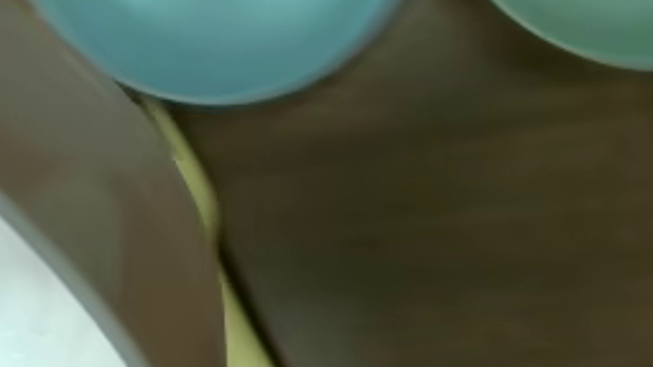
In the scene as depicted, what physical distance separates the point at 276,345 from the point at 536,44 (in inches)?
5.39

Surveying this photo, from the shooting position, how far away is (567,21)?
0.27 m

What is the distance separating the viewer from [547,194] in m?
0.29

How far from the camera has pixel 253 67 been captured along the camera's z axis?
277mm

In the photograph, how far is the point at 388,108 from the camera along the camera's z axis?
28.4 centimetres

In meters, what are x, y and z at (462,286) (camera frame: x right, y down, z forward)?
(0.045, 0.035, 0.296)

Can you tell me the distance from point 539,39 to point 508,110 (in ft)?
0.08

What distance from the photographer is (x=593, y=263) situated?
0.961 ft

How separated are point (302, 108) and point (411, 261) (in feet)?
0.21

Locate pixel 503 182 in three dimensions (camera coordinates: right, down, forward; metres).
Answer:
(0.058, -0.001, 0.288)

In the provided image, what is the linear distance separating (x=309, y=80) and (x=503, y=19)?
2.59 inches

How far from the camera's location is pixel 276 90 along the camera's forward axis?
0.27 meters

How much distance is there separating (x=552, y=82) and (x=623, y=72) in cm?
2.2

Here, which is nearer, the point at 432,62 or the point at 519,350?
the point at 432,62

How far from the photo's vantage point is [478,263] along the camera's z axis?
29.4 centimetres

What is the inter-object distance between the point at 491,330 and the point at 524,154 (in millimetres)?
62

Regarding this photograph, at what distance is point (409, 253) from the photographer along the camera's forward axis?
0.29 m

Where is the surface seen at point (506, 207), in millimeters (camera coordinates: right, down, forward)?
(59, 7, 290)

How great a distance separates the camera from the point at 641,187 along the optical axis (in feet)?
0.94
